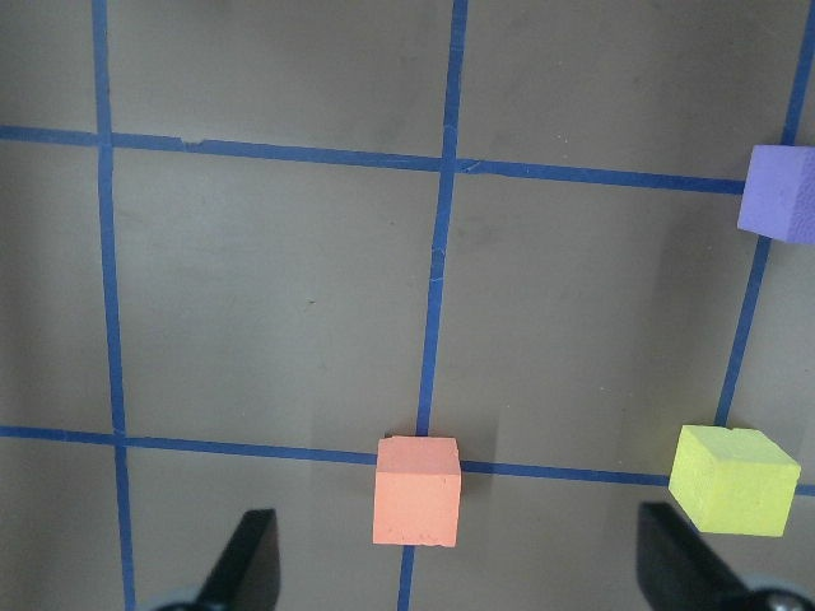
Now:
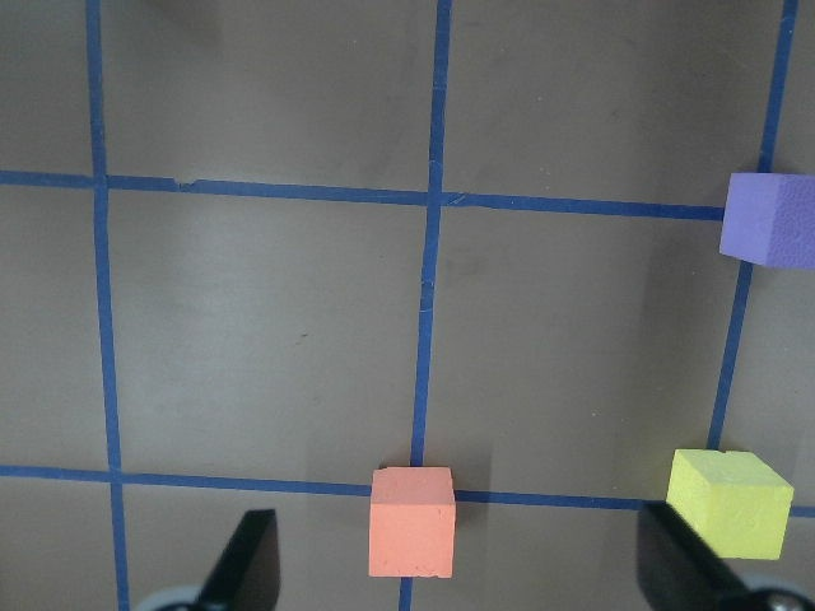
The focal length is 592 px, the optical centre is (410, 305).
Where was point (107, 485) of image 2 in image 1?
[112, 448]
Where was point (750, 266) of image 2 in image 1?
[768, 241]
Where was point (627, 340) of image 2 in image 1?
[639, 314]
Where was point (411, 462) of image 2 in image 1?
[417, 432]
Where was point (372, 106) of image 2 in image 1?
[386, 66]
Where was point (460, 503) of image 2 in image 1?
[465, 474]
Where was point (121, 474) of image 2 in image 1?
[126, 437]
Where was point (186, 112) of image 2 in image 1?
[194, 69]
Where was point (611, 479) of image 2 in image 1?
[617, 453]
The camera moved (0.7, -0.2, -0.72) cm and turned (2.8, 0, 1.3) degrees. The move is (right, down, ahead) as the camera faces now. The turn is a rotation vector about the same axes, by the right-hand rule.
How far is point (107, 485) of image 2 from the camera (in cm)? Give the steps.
In image 1: (112, 448)
Lens distortion: small
With the camera's turn undone = (112, 448) rotated by (-2.8, 0, -1.3) degrees = (112, 486)
Shift in x = 112 - 107 = 5 px, too small to triangulate
Depth by eye ≈ 48.7 cm
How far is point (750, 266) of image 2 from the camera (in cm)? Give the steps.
In image 1: (768, 241)
Lens distortion: small
With the camera's turn undone = (768, 241) rotated by (-2.8, 0, -1.3) degrees = (765, 262)
Shift in x = 765 - 750 = 15 px
Pixels from centre = 765 - 410 = 355 px
Depth = (focal length · move right - pixels from centre · move ahead) / shift = (592 · 0.7 - 355 · (-0.72)) / 15 = (414.4 - (-255.6)) / 15 = 670 / 15 = 44.7 cm
